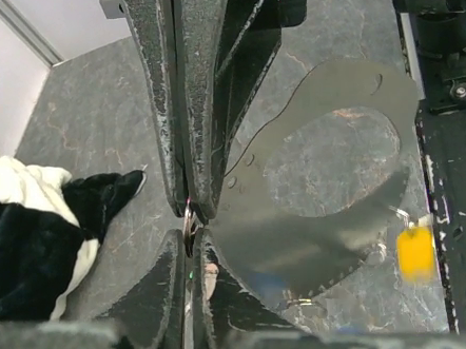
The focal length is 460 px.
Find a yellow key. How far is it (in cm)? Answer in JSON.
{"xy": [416, 264], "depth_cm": 43.0}
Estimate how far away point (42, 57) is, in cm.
103.2
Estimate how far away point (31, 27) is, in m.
0.990
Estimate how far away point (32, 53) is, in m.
1.013
